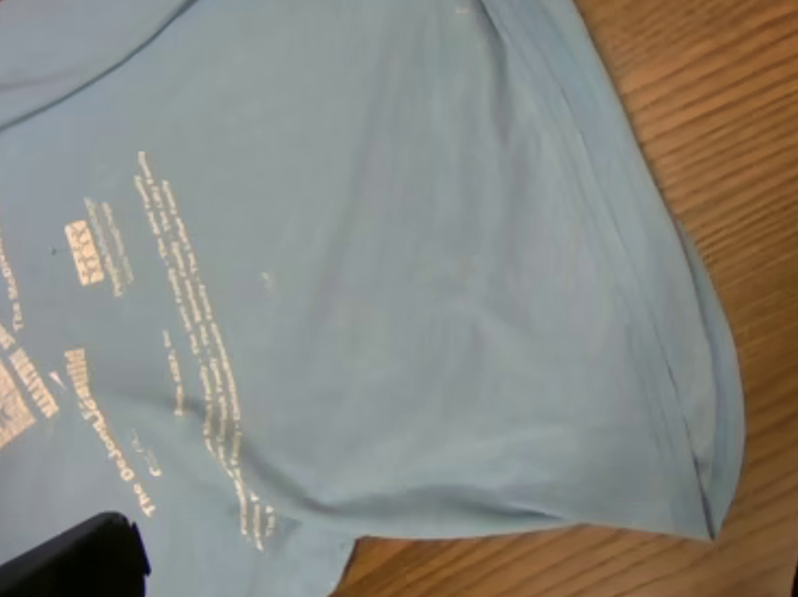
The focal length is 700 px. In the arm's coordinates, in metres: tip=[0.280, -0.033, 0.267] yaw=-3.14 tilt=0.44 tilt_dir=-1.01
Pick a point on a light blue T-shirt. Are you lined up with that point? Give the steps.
Light blue T-shirt: pixel (247, 284)
Spot straight below the gripper: (601, 331)
Error right in the image ≈ -0.207 m
Error up in the image ≈ 0.021 m
Image right, in the arm's axes = (cos(yaw), sin(yaw)) = (cos(-3.14), sin(-3.14)) = (-1.000, -0.002)
Image up, in the arm's axes = (-sin(yaw), cos(yaw)) = (0.002, -1.000)
Move = error right × image right + error up × image up = -0.207 × (-1.000, -0.002) + 0.021 × (0.002, -1.000) = (0.207, -0.021) m
Goal = tip + move = (0.280, -0.033) + (0.207, -0.021) = (0.487, -0.054) m
Length of the move = √(0.207² + (-0.021)²) = 0.208 m
Lined up (within 0.02 m)? 0.208 ≥ 0.02, so no
